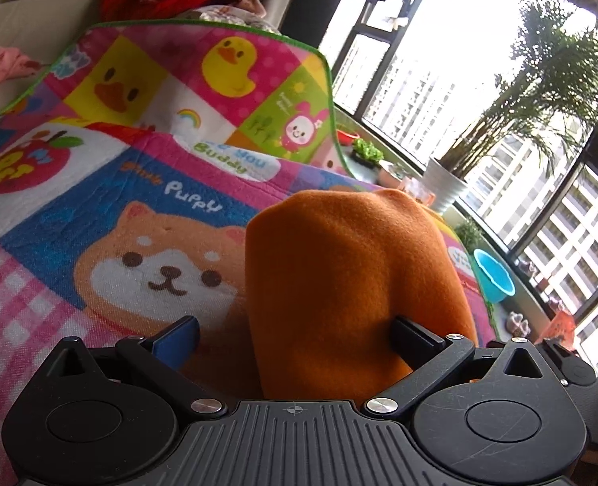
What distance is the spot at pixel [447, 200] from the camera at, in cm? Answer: 169.9 centimeters or so.
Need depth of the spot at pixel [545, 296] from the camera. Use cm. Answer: I'd say 144.5 centimeters.
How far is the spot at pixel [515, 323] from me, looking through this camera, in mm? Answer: Its depth is about 1373 millimeters.
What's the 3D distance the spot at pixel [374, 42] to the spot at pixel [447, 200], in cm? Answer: Approximately 201.5 centimeters.
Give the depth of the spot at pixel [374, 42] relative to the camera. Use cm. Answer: I'd say 254.8 centimeters.
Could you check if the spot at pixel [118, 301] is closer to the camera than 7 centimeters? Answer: no
